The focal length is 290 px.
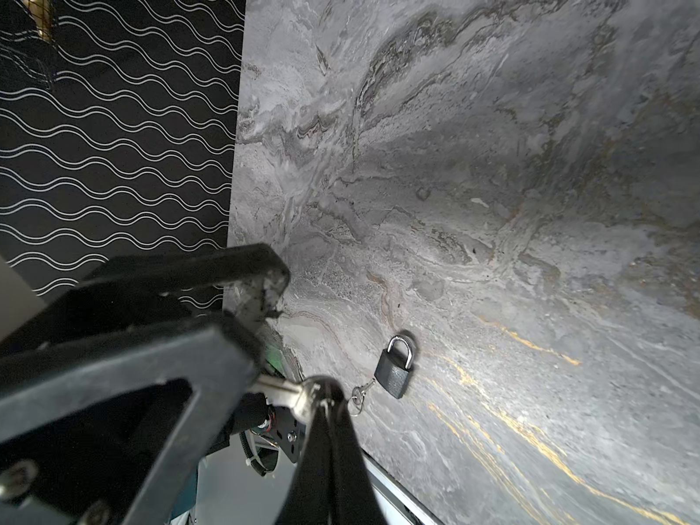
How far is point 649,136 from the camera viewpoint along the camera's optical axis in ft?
0.54

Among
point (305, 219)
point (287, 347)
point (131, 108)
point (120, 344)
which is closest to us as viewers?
point (120, 344)

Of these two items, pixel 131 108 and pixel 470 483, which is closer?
pixel 470 483

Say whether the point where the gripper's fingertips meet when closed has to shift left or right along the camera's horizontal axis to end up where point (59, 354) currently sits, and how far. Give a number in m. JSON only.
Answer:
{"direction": "left", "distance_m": 0.058}

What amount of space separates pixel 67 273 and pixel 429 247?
611 mm

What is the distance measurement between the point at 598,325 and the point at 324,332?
256mm

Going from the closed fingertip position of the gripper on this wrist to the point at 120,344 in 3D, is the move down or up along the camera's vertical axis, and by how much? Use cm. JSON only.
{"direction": "up", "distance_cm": 3.2}

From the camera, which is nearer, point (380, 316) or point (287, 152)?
point (380, 316)

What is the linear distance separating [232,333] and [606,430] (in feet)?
0.71

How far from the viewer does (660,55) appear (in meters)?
0.16

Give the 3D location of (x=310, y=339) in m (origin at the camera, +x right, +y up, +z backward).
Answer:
(-0.053, -0.093, -0.383)

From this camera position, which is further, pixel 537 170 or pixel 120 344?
pixel 537 170

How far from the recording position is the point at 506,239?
0.703ft

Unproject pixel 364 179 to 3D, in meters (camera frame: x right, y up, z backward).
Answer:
(0.014, 0.084, -0.317)

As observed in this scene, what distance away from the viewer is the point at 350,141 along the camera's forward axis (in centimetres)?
33.4

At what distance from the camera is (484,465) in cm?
22.4

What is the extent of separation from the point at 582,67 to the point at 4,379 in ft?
0.93

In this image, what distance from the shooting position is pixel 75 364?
0.06m

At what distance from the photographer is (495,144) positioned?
22.0 cm

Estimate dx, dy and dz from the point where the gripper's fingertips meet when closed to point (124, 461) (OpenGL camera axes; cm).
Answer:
(-5.8, -0.6, 1.4)

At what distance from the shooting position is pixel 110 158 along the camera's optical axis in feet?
1.66

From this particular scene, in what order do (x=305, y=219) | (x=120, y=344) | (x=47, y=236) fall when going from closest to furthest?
1. (x=120, y=344)
2. (x=305, y=219)
3. (x=47, y=236)

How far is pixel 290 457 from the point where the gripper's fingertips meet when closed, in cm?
36.3

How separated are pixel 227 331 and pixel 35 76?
26.17 inches

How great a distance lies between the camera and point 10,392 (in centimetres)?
5.7

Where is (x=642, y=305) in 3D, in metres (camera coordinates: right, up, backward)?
(0.154, -0.021, -0.167)
